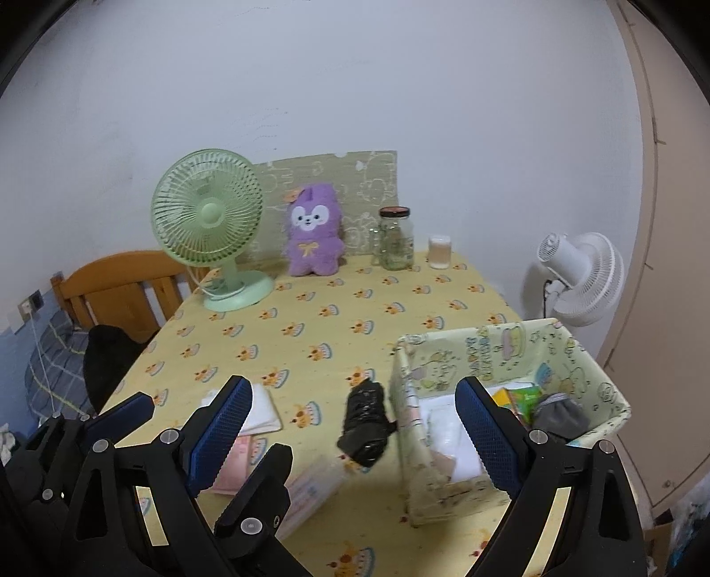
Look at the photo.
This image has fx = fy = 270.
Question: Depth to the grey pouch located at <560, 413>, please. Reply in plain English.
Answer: Seen from the camera, the grey pouch located at <560, 413> lies at a depth of 18 cm.

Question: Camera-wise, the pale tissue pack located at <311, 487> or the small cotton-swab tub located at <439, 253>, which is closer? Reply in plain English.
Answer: The nearer to the camera, of the pale tissue pack located at <311, 487> and the small cotton-swab tub located at <439, 253>, is the pale tissue pack.

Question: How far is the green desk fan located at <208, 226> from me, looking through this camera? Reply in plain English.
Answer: The photo places the green desk fan located at <208, 226> at a depth of 40 cm.

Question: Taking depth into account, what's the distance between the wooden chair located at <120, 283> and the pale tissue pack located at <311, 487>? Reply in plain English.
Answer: Measured in 3D, the distance from the wooden chair located at <120, 283> to the pale tissue pack located at <311, 487> is 97 cm.

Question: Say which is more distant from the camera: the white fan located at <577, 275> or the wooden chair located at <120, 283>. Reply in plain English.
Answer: Of the white fan located at <577, 275> and the wooden chair located at <120, 283>, the more remote from the camera is the wooden chair.

